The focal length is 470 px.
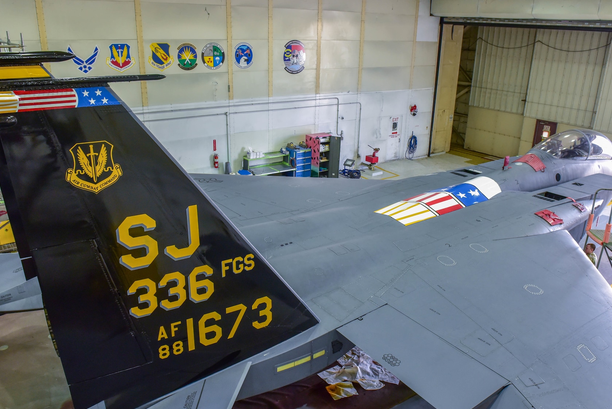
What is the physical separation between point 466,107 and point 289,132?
1111 cm

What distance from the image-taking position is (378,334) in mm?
5557

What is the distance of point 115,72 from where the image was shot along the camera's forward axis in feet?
40.1

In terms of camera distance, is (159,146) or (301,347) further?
(301,347)

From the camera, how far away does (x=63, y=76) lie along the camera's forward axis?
11.7 m

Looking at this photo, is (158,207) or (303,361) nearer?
(158,207)

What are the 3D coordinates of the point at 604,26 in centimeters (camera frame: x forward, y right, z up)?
(1364, 871, 518)

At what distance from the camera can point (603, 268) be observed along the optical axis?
11.3 meters

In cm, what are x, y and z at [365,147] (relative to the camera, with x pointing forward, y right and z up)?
(1849, 235, 222)

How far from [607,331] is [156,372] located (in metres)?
5.41

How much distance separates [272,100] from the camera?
15.4 m

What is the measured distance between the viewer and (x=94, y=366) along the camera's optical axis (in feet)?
12.4

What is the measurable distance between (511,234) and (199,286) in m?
5.84

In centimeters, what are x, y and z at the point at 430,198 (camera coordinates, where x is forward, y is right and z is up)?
(864, 230, 10)

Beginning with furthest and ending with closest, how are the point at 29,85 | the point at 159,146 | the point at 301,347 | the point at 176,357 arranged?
the point at 301,347 > the point at 176,357 > the point at 159,146 > the point at 29,85

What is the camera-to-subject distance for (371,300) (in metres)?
6.15

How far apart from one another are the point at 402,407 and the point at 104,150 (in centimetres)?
498

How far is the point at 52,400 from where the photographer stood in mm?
6907

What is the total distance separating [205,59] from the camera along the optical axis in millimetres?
13624

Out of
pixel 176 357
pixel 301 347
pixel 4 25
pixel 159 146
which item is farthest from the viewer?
pixel 4 25

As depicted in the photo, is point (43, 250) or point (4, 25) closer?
point (43, 250)

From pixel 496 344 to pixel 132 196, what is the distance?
4.43 m

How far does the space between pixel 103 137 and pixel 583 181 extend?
33.2ft
